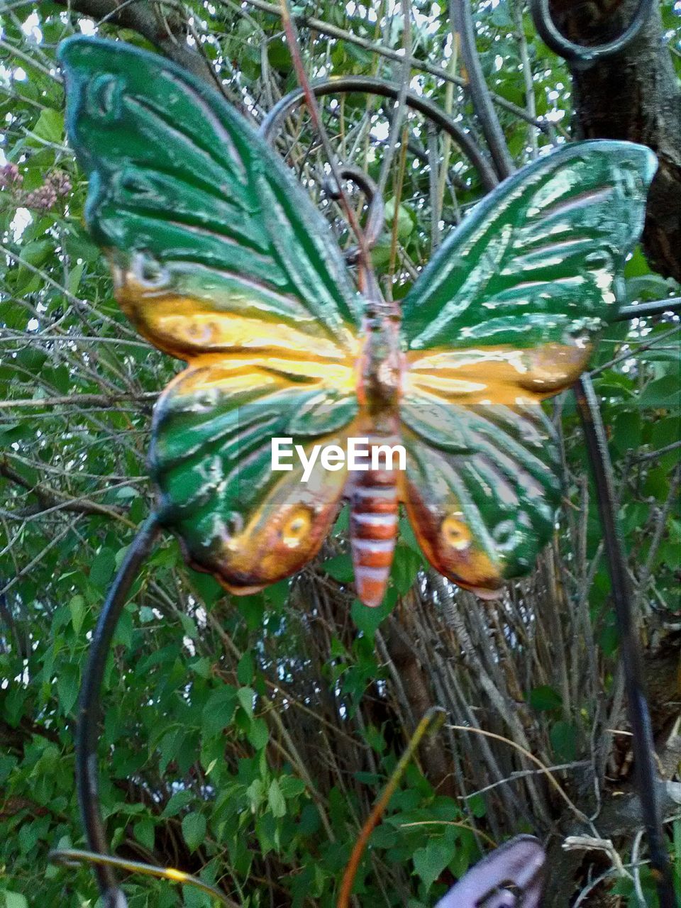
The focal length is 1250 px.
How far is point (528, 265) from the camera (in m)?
0.426
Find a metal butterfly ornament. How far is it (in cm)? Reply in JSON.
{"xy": [341, 340], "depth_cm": 40.3}
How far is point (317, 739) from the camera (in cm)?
83.6
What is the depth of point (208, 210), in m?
0.390
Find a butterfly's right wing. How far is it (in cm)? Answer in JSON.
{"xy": [219, 304], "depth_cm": 38.9}
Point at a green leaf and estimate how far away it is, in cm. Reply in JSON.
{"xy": [68, 687], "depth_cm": 68.4}
